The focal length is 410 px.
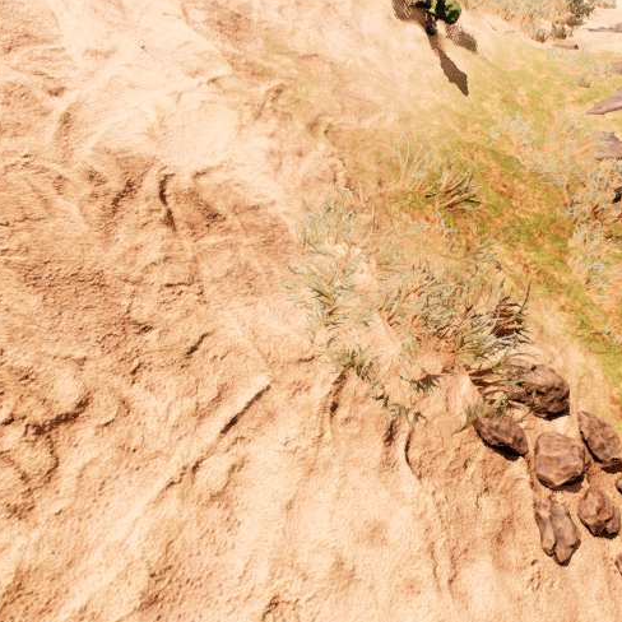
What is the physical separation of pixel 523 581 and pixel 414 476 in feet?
1.42

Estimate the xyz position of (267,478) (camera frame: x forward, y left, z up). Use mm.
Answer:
(1093, 110, -434)

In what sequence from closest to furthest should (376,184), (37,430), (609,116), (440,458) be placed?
1. (37,430)
2. (440,458)
3. (376,184)
4. (609,116)

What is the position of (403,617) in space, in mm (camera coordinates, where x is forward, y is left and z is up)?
(1051, -237, -773)

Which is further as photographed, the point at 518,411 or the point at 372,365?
the point at 518,411

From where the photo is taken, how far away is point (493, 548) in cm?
119

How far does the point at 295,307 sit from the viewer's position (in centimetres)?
139

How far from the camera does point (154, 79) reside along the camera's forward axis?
5.37 ft

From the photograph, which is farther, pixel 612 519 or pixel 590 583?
pixel 612 519

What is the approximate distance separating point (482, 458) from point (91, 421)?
1.14m

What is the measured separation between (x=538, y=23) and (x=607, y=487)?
373 cm

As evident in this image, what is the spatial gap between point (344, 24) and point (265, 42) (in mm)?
671

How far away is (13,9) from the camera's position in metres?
1.58

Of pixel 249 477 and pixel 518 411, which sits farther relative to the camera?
pixel 518 411

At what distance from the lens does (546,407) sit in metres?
1.45

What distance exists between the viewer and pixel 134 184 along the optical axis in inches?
55.1

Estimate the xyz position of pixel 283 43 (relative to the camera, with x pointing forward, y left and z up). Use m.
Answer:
(2.03, 0.13, 1.36)

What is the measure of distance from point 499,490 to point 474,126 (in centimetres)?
201

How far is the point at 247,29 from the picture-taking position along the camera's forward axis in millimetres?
2030

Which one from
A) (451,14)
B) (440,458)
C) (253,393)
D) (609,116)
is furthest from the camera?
(609,116)

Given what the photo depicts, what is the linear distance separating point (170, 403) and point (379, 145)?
1480mm

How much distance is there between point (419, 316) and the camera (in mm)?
1473

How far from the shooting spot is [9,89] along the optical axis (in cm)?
139
